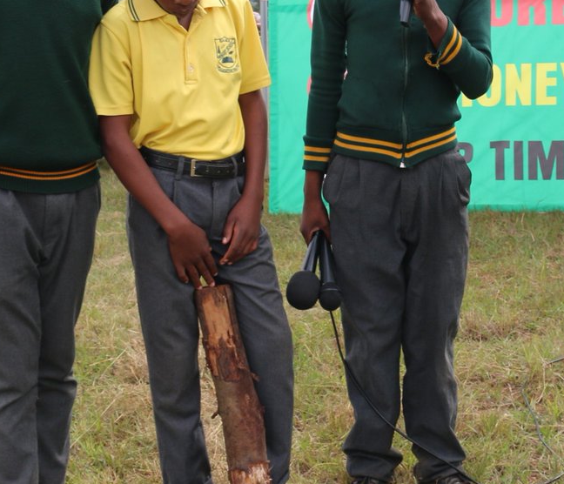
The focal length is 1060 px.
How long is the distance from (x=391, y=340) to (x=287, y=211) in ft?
13.6

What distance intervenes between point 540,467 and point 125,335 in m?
2.24

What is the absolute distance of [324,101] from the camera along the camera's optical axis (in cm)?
317

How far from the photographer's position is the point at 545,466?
360 cm

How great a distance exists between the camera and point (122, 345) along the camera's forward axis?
16.2ft

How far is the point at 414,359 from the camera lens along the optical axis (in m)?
3.28

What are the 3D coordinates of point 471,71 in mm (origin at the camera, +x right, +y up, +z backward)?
(530, 477, -2947)

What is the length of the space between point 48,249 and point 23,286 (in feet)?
0.38

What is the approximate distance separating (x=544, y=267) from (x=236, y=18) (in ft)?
11.0

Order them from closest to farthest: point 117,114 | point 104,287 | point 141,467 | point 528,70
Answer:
point 117,114
point 141,467
point 104,287
point 528,70

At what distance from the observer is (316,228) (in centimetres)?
323

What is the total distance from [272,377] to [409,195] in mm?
657

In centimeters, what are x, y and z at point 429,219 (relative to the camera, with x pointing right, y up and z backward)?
(43, 7, -310)

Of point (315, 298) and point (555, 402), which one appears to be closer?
point (315, 298)

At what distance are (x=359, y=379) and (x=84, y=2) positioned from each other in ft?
4.55

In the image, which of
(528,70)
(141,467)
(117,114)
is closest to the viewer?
(117,114)

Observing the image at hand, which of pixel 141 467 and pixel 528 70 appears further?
pixel 528 70

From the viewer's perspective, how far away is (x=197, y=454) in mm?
3096

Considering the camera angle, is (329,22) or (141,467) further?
(141,467)

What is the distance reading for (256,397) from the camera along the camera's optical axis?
9.93ft

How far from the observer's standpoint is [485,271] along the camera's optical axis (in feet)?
19.2

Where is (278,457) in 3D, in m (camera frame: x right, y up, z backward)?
(-0.01, -0.63, -3.11)

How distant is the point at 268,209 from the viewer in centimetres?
749
